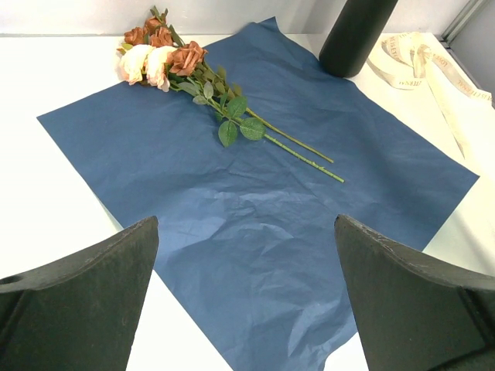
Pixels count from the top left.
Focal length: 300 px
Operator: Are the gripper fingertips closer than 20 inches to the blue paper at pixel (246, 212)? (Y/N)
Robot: Y
